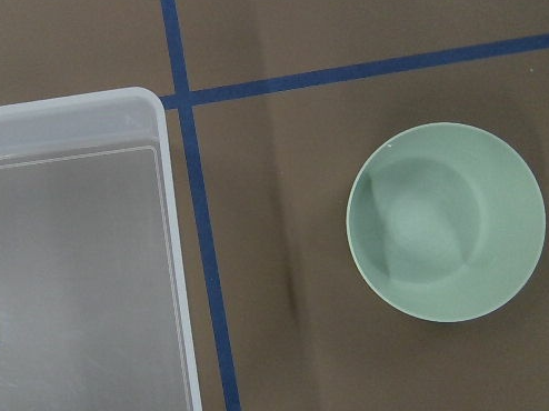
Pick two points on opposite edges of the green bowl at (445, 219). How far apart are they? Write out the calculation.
Real size ~ 12.5 cm
Edges: (446, 123), (446, 321)
Size in the image = 321 - 123 = 198 px
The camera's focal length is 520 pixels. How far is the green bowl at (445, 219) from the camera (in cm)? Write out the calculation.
Distance from the camera = focal length * real size / size in the image = 520 * 12.5 / 198 = 32.8 cm
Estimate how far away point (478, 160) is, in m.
0.336
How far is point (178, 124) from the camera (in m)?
0.355
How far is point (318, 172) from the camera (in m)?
0.355
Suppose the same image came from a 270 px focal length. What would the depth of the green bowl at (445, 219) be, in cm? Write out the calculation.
Distance from the camera = focal length * real size / size in the image = 270 * 12.5 / 198 = 17.0 cm
